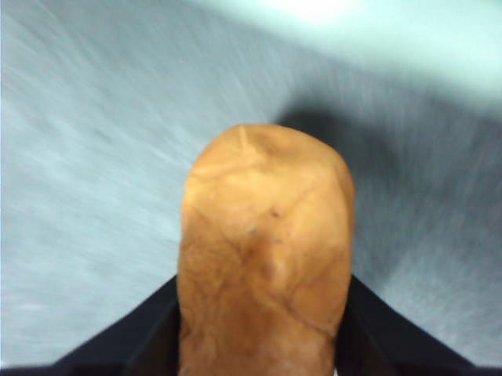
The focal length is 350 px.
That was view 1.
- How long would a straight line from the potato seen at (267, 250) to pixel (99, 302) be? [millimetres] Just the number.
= 146
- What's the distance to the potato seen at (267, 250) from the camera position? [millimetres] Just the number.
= 77
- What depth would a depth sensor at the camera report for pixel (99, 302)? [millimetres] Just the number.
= 187
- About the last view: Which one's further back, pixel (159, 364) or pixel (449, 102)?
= pixel (449, 102)
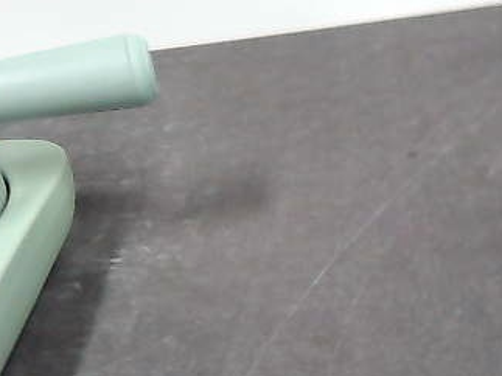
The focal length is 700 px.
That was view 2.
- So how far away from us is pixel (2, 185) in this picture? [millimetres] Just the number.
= 347
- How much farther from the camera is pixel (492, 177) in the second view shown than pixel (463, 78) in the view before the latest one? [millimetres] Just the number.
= 276
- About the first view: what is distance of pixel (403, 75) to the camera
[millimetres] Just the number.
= 141
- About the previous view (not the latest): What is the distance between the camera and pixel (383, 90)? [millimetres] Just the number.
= 144
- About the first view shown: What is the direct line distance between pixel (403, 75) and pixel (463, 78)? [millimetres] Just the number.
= 22
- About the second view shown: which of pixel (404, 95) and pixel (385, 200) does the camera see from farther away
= pixel (404, 95)
